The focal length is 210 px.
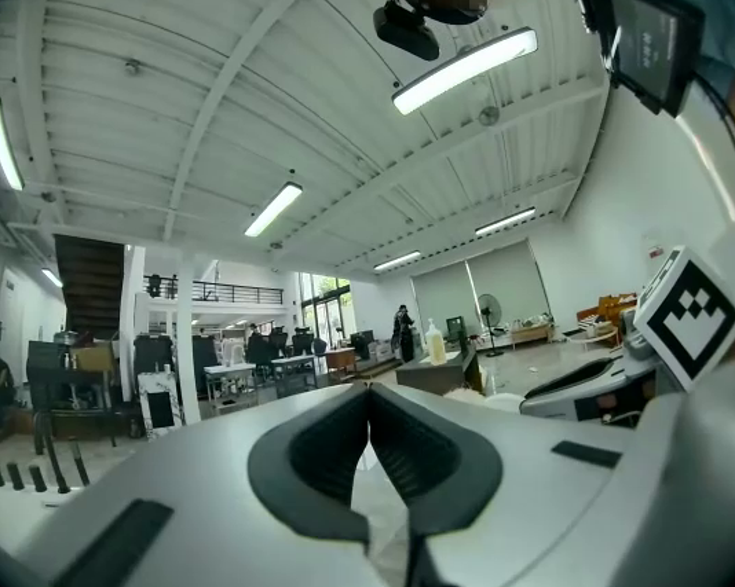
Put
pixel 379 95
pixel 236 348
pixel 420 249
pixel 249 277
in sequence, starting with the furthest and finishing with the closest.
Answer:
pixel 249 277 > pixel 420 249 > pixel 236 348 > pixel 379 95

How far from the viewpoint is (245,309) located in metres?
5.376

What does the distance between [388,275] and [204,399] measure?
5.185 metres

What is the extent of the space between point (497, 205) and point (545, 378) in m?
2.895

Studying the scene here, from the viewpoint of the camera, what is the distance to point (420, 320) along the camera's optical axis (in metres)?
5.738

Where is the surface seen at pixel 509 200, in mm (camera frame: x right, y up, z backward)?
(2539, 1631, -3050)

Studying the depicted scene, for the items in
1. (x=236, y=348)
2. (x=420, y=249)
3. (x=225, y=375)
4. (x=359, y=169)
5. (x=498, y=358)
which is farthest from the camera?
(x=420, y=249)

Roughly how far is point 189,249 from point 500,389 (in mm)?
5000

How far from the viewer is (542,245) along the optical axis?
4147 mm

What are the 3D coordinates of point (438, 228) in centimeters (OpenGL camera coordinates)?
(140.7, 127.2, -386.6)

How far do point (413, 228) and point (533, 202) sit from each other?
8.814 feet

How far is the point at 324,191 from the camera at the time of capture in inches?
98.51

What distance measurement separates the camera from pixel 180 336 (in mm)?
2399

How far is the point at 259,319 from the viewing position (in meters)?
5.660

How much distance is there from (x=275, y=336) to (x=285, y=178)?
3259 mm

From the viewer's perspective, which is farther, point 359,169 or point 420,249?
point 420,249

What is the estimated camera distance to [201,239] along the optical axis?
287.3 cm

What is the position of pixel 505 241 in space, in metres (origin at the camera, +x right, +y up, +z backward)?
(3.516, 1.288, -4.603)

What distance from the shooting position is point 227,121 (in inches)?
49.46

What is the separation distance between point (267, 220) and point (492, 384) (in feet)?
12.278

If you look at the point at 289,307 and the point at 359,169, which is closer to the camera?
the point at 359,169

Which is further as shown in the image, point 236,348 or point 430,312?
point 430,312

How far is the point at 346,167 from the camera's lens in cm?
212.7
